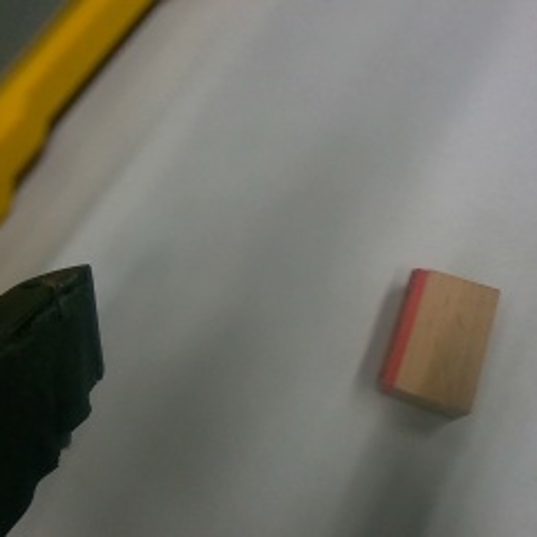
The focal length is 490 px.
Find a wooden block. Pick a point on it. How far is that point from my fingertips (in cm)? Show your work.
Where the fingertips would meet: pixel (332, 301), depth ≈ 11.4 cm
Wooden block: pixel (444, 327), depth ≈ 13.0 cm
Forward = object depth - fingertip depth = 13.0 - 11.4 = 1.6 cm
Right of the fingertips ≈ 3.1 cm
Down from the fingertips ≈ 0.8 cm
Straight-line distance = √(forward² + right² + down²) = √(1.6² + 3.1² + 0.8²) = 3.6 cm
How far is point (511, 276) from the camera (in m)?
0.15
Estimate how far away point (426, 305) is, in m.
0.13
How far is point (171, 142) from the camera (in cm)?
17.7
